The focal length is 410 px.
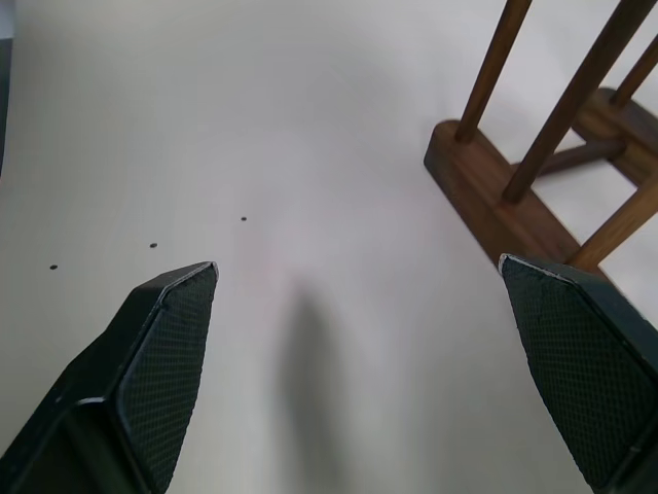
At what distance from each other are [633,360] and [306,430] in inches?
3.63

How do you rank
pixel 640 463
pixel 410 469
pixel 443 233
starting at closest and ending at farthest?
pixel 640 463 → pixel 410 469 → pixel 443 233

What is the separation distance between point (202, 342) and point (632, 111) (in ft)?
0.789

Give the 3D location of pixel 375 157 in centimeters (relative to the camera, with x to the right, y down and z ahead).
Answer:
(2.6, -4.4, 20.3)

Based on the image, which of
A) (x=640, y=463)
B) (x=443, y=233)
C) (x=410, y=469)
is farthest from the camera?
(x=443, y=233)

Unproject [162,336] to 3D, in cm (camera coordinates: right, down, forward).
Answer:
(-2.7, 1.5, 6.8)

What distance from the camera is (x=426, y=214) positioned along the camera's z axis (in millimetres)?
184

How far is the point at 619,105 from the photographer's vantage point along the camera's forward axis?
0.211 m

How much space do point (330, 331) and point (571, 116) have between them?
0.110 meters

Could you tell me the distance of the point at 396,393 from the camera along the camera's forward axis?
0.433ft

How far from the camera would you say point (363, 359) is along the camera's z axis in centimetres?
13.9

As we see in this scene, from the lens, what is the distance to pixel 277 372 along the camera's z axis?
13.5 centimetres

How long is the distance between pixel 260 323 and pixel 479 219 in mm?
100

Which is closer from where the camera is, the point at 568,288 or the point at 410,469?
the point at 568,288

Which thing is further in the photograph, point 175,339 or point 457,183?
point 457,183

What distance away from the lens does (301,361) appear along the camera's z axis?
0.137m

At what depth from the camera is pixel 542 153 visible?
14.6 cm

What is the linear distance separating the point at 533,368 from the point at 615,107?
19.2cm

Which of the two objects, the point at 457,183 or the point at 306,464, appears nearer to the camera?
the point at 306,464

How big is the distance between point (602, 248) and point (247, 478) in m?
0.133

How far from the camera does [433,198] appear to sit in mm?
191

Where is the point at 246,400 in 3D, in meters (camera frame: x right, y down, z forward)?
(-0.025, 0.049, 0.129)

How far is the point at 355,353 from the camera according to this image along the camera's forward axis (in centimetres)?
14.0
